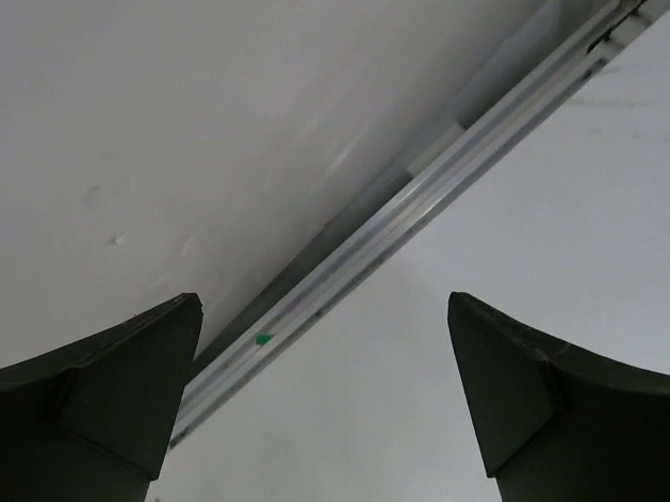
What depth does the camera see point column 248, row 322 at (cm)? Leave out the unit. 47.5
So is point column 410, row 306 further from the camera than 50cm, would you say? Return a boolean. False
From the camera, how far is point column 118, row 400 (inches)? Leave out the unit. 3.8
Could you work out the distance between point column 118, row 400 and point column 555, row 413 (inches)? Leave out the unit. 3.7
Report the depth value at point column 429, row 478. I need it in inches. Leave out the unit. 12.9
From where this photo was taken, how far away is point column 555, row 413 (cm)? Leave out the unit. 7.7
